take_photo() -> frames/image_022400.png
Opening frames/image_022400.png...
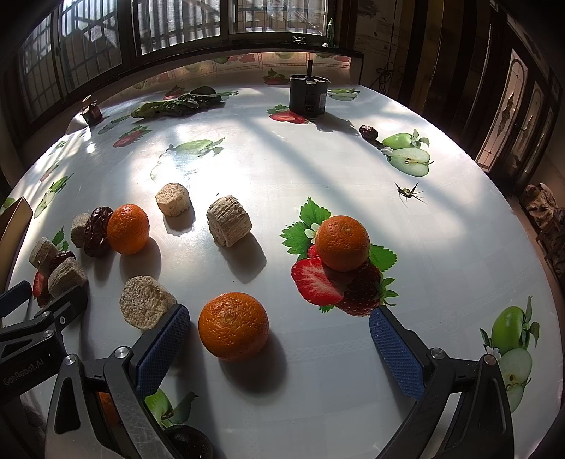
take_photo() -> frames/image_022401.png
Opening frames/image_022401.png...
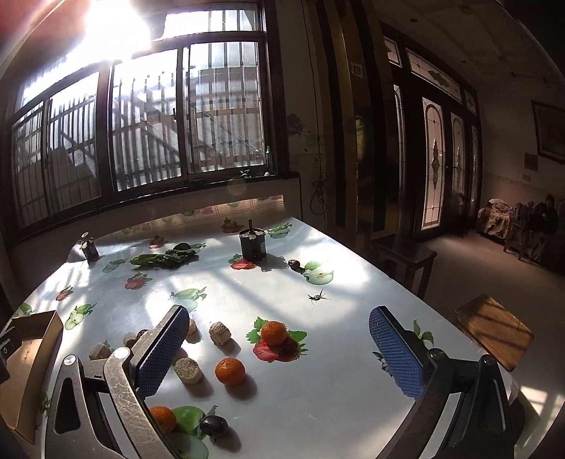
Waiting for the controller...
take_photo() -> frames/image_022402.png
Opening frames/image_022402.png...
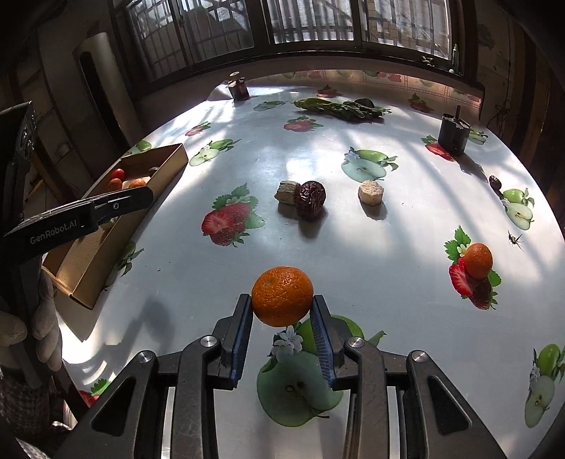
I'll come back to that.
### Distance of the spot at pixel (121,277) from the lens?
About 0.209 m

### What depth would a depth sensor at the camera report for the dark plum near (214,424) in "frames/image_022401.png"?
About 0.140 m

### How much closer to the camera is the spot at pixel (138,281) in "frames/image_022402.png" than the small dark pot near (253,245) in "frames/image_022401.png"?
0.286 m

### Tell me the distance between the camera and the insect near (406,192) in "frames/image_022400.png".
About 0.178 m

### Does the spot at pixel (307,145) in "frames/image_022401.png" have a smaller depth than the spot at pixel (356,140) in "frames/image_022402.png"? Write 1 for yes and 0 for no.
0

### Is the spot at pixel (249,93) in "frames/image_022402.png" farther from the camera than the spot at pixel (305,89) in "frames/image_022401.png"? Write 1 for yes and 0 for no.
0

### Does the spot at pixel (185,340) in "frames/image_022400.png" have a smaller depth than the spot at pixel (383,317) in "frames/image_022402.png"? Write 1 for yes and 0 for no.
1

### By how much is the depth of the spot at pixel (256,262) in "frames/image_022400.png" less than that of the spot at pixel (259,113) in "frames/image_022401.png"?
1.234 m

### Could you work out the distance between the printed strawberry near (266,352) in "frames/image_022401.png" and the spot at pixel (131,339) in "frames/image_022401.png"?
About 0.194 m

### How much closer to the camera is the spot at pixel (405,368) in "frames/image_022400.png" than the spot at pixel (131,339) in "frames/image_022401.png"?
0.167 m

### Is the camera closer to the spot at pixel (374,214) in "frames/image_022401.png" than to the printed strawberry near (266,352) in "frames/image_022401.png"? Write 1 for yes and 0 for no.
0

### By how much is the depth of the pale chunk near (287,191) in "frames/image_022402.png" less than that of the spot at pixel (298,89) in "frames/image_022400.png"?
0.044 m

